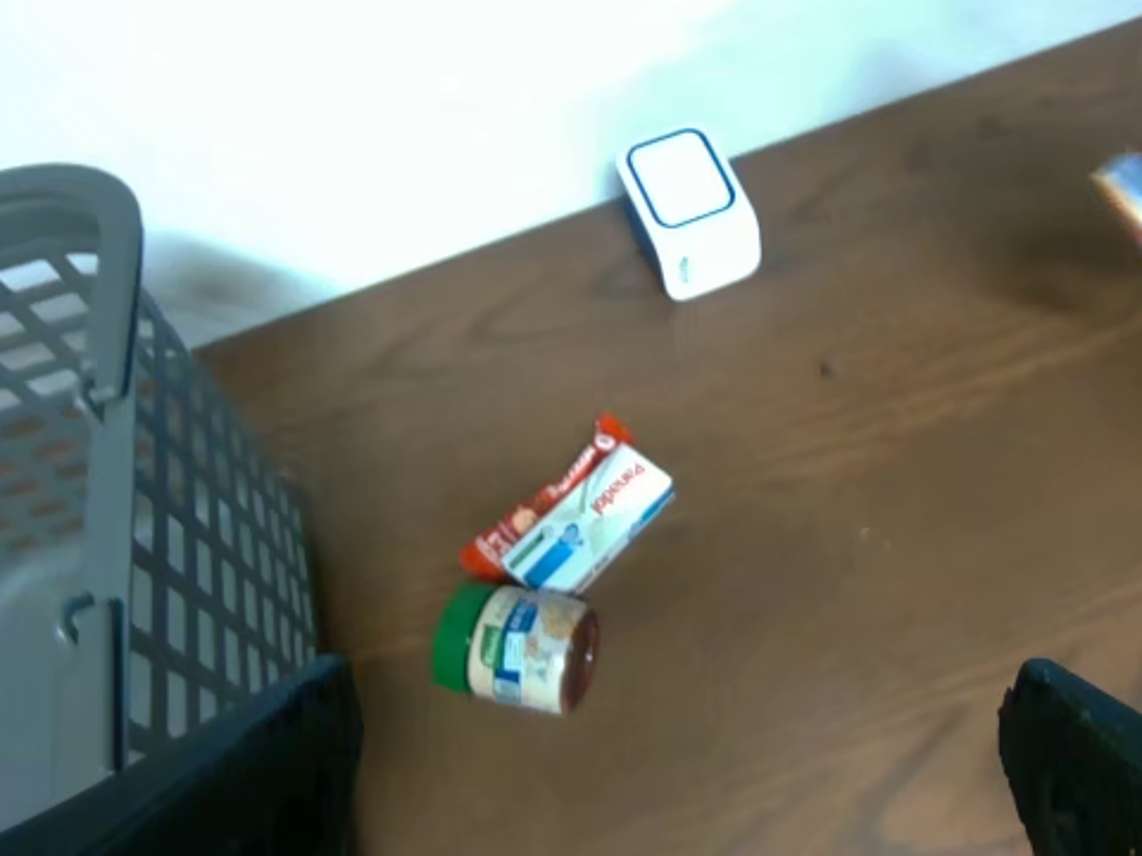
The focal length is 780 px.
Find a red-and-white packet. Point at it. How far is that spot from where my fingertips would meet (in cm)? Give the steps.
Where the fingertips would meet: pixel (668, 702), depth ≈ 9.5 cm
Red-and-white packet: pixel (481, 557), depth ≈ 53.9 cm
Forward = object depth - fingertip depth = 53.9 - 9.5 = 44.4 cm
Right of the fingertips ≈ -13.4 cm
Down from the fingertips ≈ 5.6 cm
Distance = sqrt(forward^2 + right^2 + down^2) = sqrt(44.4^2 + (-13.4)^2 + 5.6^2) = 46.7 cm
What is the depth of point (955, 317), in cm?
63.4
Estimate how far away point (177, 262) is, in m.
0.625
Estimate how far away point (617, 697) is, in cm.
49.1
